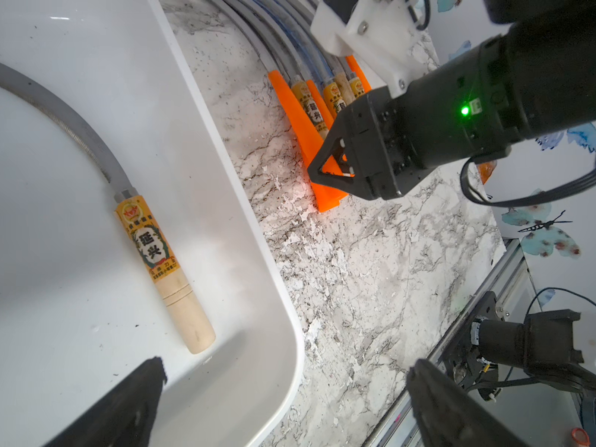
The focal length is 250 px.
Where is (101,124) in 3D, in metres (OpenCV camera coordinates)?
(-0.165, -0.078, 0.199)

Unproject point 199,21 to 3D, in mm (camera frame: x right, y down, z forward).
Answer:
(-108, -205, 266)

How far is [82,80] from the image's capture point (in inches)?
7.71

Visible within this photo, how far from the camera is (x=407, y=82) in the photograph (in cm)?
17.2

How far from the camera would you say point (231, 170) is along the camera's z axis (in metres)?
0.184

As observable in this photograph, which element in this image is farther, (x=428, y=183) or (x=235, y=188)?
(x=428, y=183)

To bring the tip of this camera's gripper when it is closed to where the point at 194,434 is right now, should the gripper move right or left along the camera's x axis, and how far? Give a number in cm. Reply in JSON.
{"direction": "left", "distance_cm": 7.2}

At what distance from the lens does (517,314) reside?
1.876 ft

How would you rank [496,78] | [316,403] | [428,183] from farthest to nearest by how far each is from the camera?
[428,183] > [316,403] > [496,78]

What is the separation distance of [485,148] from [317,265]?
199mm

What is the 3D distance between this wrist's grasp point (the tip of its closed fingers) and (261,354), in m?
0.150

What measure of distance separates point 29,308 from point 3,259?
0.036 metres

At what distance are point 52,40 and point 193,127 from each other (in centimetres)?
13.6

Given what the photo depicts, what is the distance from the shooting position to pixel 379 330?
34.9 centimetres

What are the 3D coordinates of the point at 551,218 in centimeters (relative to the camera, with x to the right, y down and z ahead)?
(55.2, -1.1, 59.0)

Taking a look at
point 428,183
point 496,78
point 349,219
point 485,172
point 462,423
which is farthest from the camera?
point 485,172

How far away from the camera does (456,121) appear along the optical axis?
5.79 inches

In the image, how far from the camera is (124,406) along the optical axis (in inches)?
2.67

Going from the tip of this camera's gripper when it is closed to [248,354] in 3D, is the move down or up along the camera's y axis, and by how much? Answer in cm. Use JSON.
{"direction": "down", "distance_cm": 6.6}

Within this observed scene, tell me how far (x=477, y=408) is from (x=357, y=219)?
0.981 feet

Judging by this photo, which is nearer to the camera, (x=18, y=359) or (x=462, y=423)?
(x=462, y=423)

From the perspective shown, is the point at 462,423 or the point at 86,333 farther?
the point at 86,333

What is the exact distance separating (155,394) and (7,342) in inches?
6.15

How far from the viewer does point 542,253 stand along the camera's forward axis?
2.028 ft

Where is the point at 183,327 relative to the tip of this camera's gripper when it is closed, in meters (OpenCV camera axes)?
(-0.086, 0.027, 0.101)

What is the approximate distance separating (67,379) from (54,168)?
0.144 meters

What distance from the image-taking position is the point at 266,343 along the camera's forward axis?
0.758 feet
